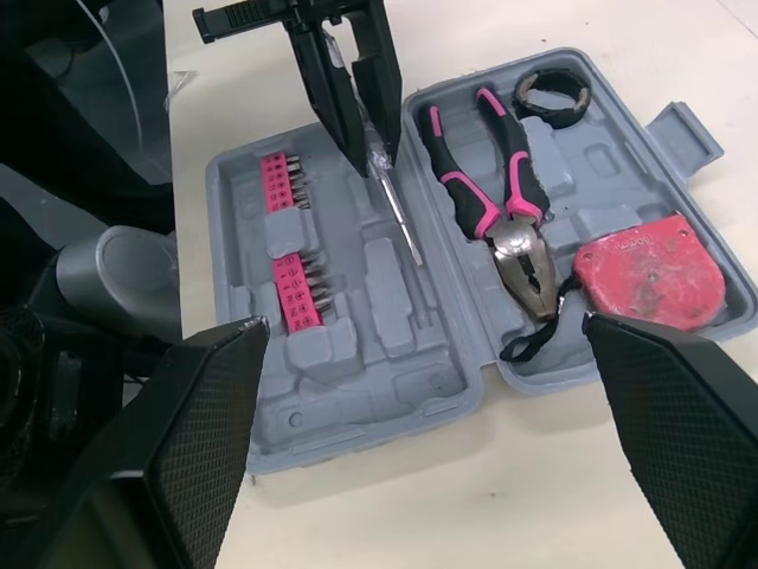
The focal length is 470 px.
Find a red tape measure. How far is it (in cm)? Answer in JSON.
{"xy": [649, 272], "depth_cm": 21.4}
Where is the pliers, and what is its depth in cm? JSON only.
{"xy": [518, 247], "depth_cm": 23.7}
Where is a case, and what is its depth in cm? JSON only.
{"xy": [379, 403], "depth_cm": 22.1}
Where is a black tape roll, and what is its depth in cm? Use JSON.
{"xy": [558, 113], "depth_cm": 27.4}
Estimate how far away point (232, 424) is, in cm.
7.8
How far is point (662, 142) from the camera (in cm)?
24.8
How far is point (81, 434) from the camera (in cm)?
28.0
